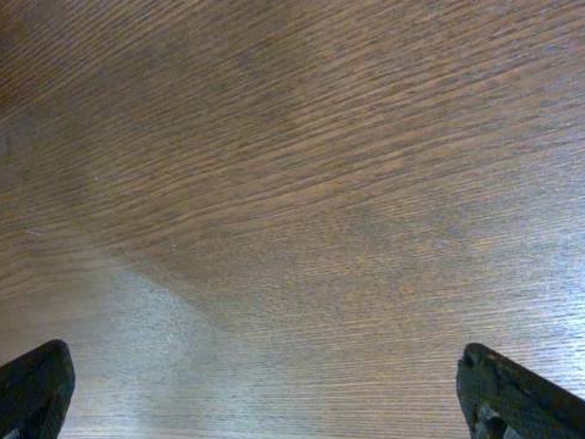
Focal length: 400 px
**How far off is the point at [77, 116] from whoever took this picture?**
8.3 in or so.

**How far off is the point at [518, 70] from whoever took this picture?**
5.9 in or so.

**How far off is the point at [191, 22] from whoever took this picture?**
6.9 in or so.

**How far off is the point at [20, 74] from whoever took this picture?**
8.4 in or so.

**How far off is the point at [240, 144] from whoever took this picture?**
7.5 in or so.

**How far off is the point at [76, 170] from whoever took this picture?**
8.8 in or so.

